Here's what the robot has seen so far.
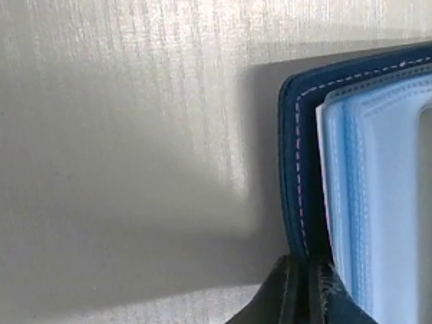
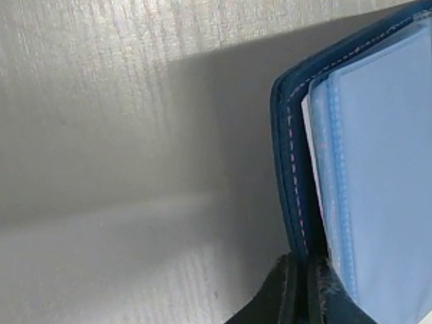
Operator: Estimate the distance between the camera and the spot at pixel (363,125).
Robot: roughly 13.2 centimeters
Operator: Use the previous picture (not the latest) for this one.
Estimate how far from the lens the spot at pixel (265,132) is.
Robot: roughly 13.3 centimeters
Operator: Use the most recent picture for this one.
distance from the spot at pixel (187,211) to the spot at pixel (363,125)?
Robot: roughly 5.6 centimeters
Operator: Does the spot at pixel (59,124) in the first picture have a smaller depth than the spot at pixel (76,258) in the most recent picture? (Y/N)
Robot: Y
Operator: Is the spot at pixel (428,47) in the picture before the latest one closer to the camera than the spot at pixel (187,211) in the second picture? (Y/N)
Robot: Y
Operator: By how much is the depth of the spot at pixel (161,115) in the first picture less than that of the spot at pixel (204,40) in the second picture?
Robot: 2.2 centimeters
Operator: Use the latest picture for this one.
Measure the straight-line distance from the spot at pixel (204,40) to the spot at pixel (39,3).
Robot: roughly 3.9 centimeters
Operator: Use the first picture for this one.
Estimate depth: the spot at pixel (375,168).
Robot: roughly 13.1 centimeters
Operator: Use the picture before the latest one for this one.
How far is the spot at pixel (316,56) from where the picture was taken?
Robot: roughly 13.1 centimeters
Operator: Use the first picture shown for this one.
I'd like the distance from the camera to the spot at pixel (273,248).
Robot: roughly 14.4 centimeters
